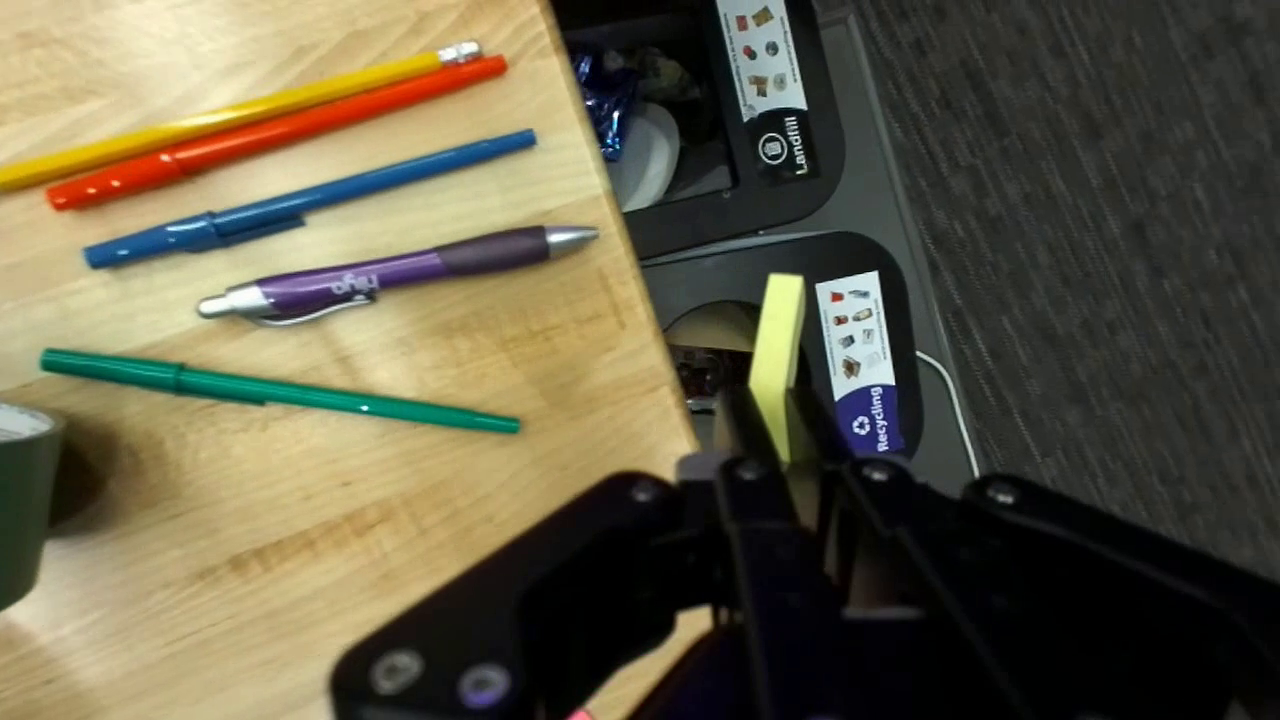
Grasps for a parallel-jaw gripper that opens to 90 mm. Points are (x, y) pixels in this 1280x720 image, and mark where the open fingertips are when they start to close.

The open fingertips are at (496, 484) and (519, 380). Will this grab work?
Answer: No

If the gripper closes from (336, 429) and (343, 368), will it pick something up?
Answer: Yes

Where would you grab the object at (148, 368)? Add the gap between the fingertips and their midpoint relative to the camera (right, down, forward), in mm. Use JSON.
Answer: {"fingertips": [[296, 436], [310, 351]], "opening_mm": 30, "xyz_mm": [-119, 12, 259]}

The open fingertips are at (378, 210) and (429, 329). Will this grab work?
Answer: Yes

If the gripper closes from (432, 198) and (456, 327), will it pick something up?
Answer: Yes

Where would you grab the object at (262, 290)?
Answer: [[396, 223], [423, 315]]

